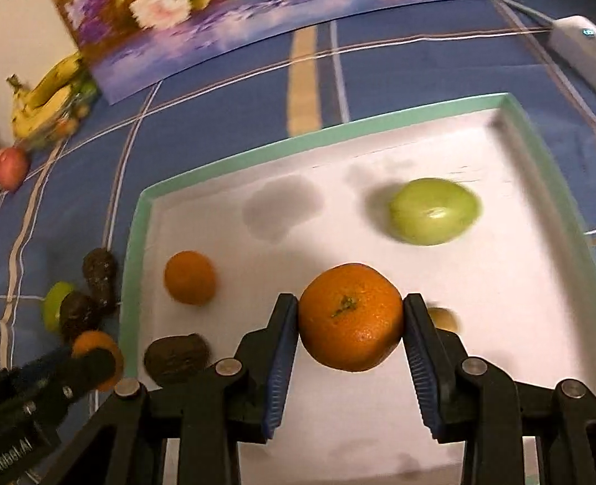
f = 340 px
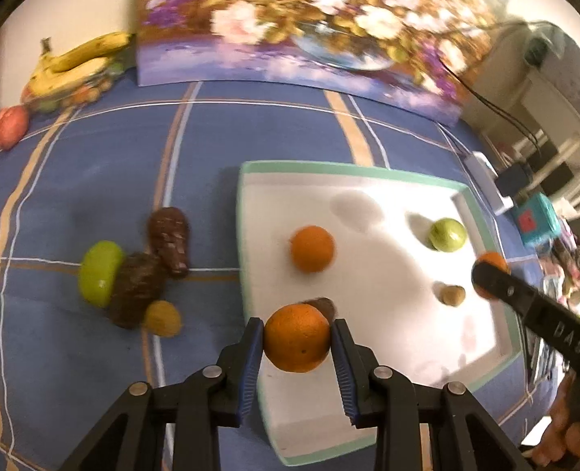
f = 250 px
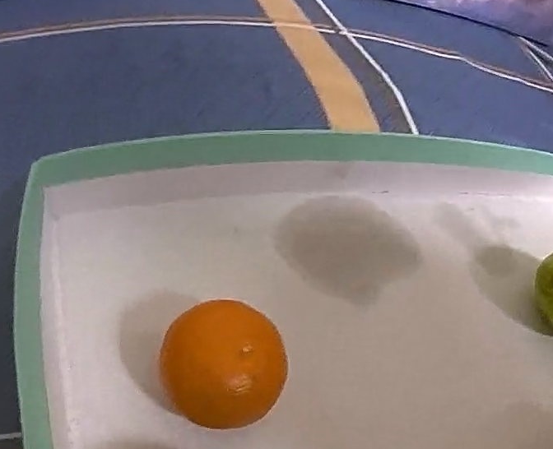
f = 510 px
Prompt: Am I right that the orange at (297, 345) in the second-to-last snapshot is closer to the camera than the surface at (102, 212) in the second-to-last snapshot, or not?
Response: Yes.

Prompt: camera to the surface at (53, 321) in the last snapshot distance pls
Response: 14.7 cm.

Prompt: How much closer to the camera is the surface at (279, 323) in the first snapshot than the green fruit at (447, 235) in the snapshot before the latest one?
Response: 11.3 cm.

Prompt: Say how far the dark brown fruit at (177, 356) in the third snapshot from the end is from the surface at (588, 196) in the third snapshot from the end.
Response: 28.7 cm.

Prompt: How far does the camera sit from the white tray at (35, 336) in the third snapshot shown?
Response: 12.2 cm.

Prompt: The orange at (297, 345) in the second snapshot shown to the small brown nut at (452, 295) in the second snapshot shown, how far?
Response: 18.4 cm.

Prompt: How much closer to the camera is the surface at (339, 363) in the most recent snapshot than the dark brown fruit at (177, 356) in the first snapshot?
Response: 2.9 cm.

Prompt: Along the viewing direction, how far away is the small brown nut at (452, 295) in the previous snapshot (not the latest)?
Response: 20.2 cm.

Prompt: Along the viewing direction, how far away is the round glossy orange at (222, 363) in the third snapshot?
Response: 12.4 cm.

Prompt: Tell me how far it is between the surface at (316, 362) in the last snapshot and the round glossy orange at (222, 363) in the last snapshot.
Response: 4.7 cm.

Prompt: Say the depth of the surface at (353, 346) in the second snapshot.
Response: 9.2 cm.

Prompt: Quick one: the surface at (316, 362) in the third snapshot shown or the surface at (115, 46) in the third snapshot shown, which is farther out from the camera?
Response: The surface at (115, 46) in the third snapshot shown.

